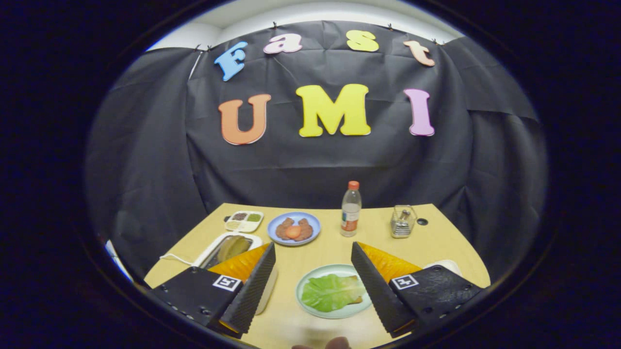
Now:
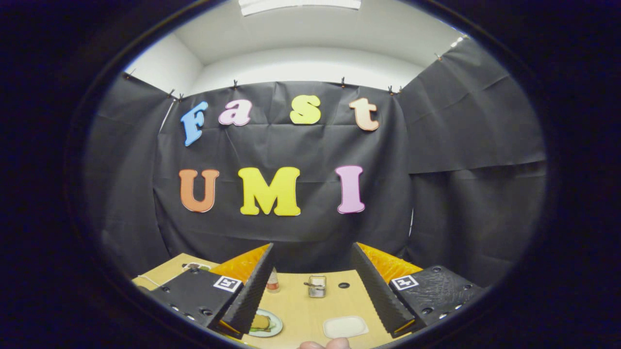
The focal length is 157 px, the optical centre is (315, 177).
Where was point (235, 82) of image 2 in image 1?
[274, 24]
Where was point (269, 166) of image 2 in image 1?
[332, 83]
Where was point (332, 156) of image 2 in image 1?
[397, 80]
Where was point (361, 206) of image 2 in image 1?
[431, 130]
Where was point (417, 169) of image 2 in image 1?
[475, 106]
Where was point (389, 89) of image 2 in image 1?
[433, 40]
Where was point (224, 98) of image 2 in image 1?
[265, 36]
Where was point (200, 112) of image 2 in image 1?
[238, 50]
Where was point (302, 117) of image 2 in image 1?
[360, 45]
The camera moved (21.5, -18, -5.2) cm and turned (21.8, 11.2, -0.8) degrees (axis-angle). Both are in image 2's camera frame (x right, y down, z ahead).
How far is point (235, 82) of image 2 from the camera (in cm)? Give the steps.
Same point in image 1: (274, 24)
Lens distortion: too large to triangulate
Estimated depth ≈ 86.8 cm
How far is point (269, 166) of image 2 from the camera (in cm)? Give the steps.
Same point in image 1: (332, 83)
Lens distortion: too large to triangulate
Estimated depth ≈ 85.4 cm
